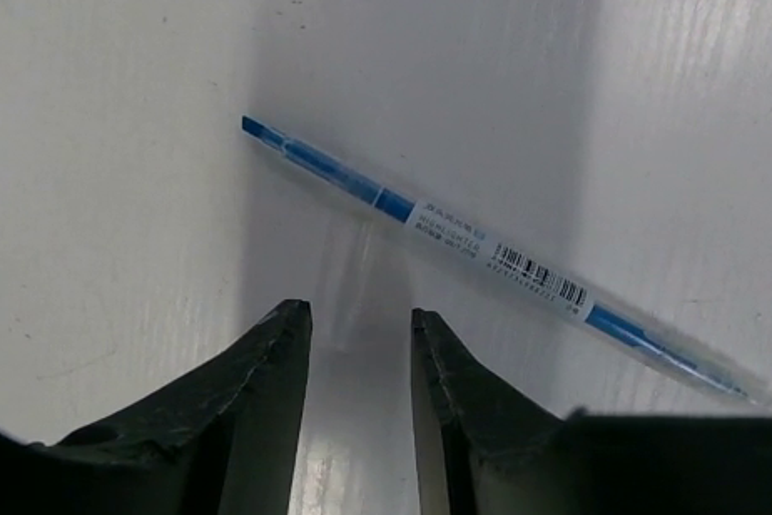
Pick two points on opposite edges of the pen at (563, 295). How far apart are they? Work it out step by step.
True span ≈ 14.7 cm
Endpoints: (243, 121), (764, 404)
Span in the image = √((764 - 243)² + (404 - 121)²) = 593 px
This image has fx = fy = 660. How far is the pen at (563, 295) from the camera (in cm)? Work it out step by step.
Depth = focal length · true span / span in the image = 660 · 14.7 / 593 = 16.4 cm
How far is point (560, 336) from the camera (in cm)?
16.2
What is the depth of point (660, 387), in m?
0.164
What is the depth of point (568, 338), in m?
0.162
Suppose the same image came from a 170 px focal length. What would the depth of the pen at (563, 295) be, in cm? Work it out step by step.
Depth = focal length · true span / span in the image = 170 · 14.7 / 593 = 4.2 cm
